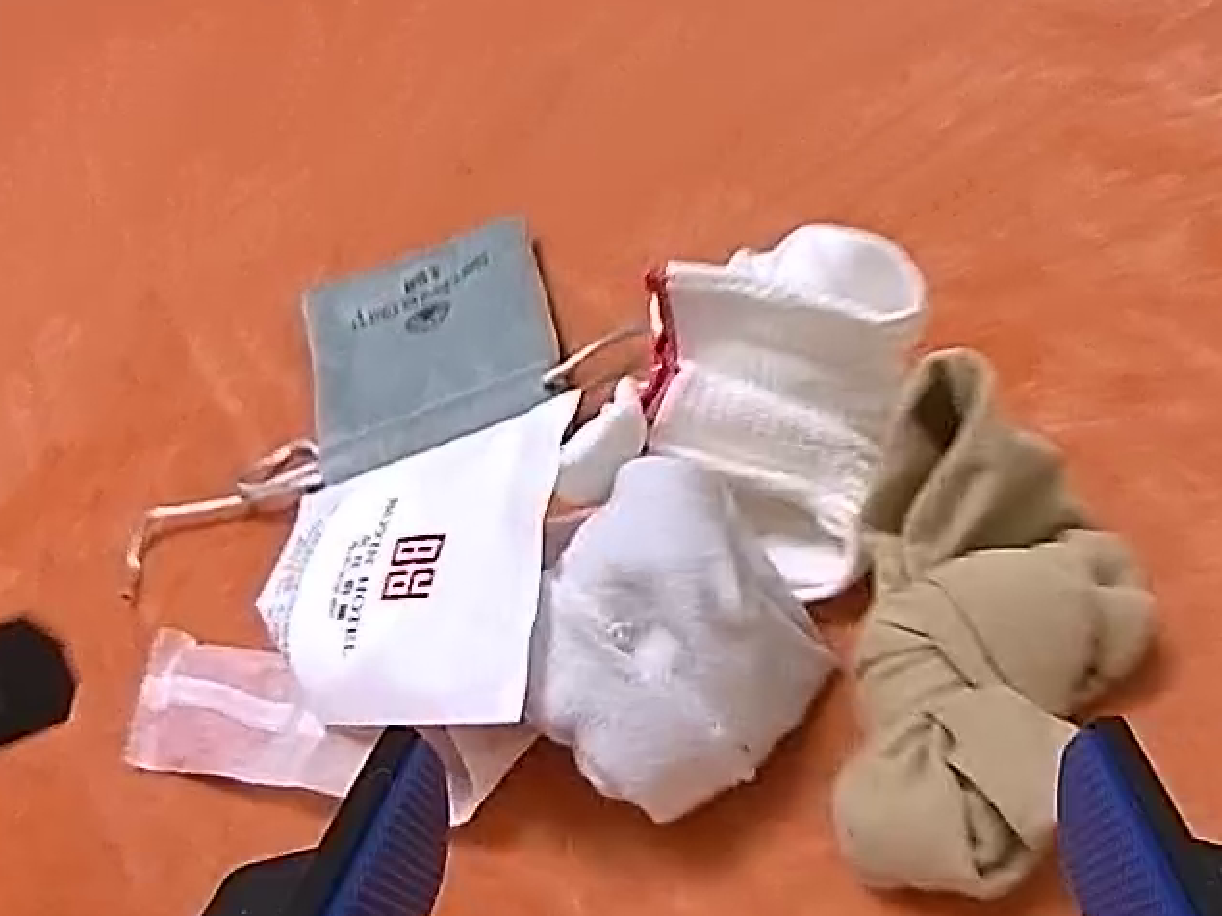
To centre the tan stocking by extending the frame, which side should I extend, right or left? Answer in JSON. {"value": "right"}
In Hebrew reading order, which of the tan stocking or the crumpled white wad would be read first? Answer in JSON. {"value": "the tan stocking"}
